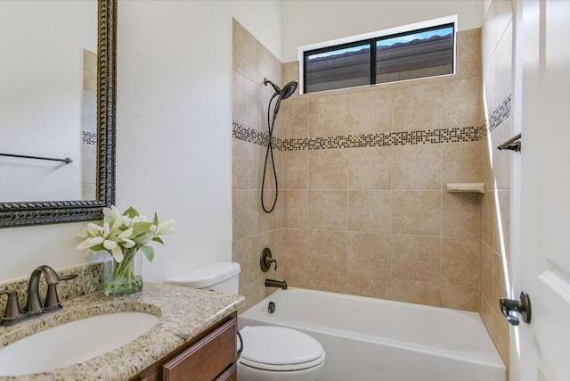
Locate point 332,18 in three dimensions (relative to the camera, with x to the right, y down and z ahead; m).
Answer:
(0.39, -1.41, 2.44)

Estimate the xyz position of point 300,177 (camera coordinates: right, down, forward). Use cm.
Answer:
(14, -12, 258)

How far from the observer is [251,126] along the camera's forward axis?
2.14 metres

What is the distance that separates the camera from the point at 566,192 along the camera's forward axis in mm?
555

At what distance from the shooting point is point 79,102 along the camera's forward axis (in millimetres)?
1053

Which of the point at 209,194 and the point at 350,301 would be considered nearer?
the point at 209,194

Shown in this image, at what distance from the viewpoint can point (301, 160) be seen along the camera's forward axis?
8.43ft

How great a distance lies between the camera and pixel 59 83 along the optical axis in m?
1.00

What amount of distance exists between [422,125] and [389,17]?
2.86ft

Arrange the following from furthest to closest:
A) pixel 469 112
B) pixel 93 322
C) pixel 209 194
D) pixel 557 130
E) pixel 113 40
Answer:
pixel 469 112 → pixel 209 194 → pixel 113 40 → pixel 93 322 → pixel 557 130

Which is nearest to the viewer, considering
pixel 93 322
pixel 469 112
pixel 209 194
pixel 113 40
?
pixel 93 322

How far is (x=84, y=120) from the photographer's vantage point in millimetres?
1064

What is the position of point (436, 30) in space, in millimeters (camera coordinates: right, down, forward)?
(1181, -1240, 2309)

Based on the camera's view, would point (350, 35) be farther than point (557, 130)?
Yes

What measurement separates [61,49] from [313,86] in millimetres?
2005

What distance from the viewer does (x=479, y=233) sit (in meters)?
2.07

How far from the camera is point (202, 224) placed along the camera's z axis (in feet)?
5.42

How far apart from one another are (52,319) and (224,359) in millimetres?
513

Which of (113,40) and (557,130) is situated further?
(113,40)

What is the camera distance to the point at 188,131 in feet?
5.09

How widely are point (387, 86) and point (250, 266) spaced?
5.59ft

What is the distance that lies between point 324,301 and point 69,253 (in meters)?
1.90

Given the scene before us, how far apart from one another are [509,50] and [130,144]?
178 cm
